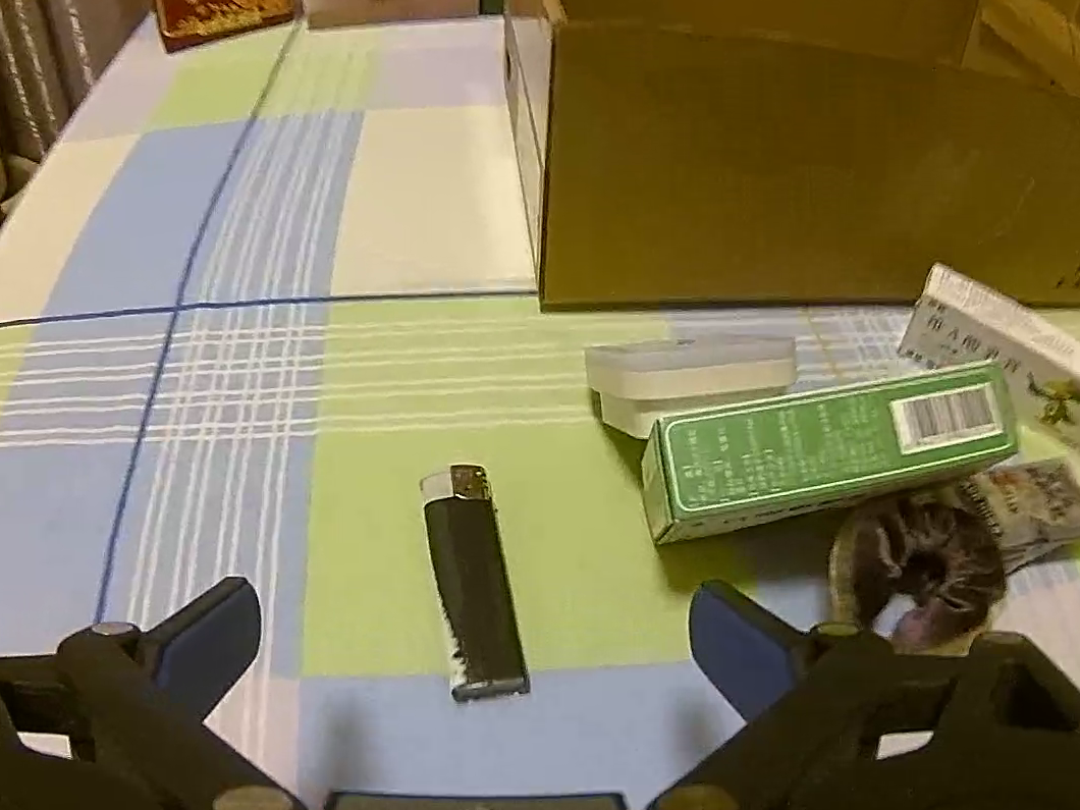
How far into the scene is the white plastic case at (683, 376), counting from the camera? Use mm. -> 221
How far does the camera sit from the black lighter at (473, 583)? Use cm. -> 22.7
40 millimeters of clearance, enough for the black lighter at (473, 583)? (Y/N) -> Y
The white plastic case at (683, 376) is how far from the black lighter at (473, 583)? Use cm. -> 8.9
